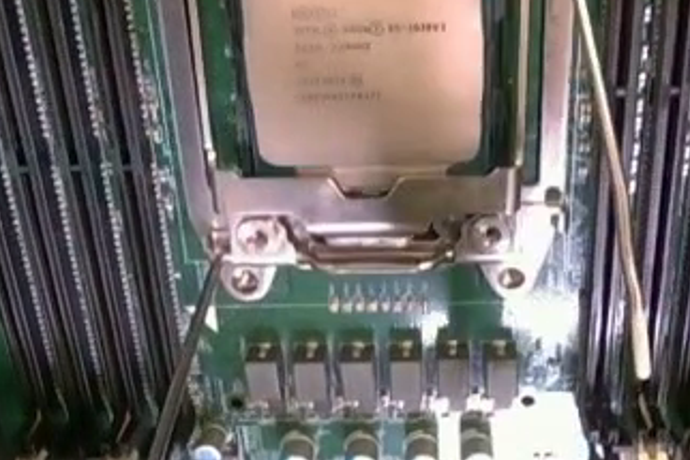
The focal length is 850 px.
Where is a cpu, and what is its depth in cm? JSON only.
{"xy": [363, 54], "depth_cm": 15.3}
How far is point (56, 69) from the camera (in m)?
0.16
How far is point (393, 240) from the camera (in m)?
0.17
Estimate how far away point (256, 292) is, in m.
0.18
